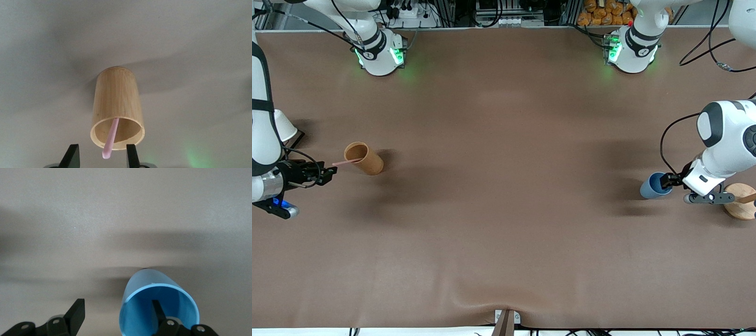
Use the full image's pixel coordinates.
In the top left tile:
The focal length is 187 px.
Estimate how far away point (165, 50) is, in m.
0.334
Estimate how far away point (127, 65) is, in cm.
35.3
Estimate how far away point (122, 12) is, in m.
0.292
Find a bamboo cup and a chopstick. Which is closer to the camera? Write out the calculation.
Bamboo cup: pixel (116, 108), depth: about 26.6 cm
Chopstick: pixel (110, 139), depth: about 21.3 cm
Depths: 21.3 < 26.6
Closer: chopstick
